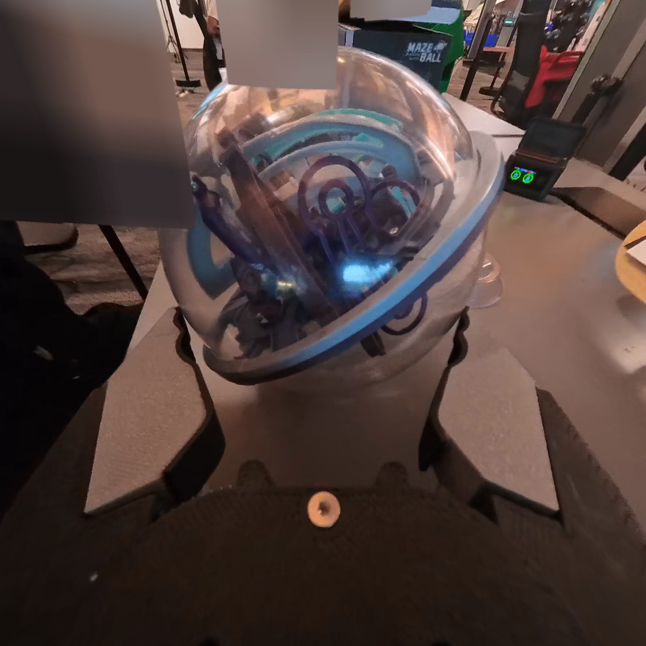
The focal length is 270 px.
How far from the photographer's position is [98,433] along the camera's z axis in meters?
0.07

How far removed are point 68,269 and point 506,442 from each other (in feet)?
6.40

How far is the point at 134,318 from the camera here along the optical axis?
42.7 centimetres

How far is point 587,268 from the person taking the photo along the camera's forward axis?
31.9 cm

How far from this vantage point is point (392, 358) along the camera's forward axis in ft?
0.34

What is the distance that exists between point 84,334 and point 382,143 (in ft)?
1.37

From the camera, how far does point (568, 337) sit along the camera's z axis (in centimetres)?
24.8

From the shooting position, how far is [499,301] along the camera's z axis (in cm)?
27.5

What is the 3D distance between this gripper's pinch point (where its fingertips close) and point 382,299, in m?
0.08

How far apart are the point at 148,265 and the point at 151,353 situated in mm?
1639

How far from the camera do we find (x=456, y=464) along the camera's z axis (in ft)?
0.21

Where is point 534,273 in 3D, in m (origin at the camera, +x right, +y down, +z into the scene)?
(0.241, -0.057, 0.309)

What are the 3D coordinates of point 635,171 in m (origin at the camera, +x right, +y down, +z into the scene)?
(2.248, -1.093, 1.950)

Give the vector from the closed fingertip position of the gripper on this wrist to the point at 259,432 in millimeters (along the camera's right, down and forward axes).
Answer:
(-42, 87, 27)

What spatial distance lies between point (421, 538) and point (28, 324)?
395 millimetres

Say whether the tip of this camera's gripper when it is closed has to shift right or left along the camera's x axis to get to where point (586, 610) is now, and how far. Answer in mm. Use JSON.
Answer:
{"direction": "right", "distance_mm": 41}

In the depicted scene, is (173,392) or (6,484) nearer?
(173,392)

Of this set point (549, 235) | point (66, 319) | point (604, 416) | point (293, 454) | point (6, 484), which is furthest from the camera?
point (549, 235)

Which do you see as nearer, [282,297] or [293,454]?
[282,297]

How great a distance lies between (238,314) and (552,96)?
309.8 centimetres

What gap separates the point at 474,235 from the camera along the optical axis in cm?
8.3

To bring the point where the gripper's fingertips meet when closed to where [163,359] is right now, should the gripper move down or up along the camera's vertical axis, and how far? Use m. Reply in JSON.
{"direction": "down", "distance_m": 0.026}

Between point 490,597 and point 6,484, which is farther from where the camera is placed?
point 6,484

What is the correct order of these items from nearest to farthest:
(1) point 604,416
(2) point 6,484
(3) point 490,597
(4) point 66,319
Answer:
(3) point 490,597
(1) point 604,416
(2) point 6,484
(4) point 66,319

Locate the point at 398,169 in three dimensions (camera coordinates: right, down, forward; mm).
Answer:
(26, -54, 95)

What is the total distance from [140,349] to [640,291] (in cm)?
37.3

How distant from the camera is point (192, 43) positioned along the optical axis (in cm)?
417.3
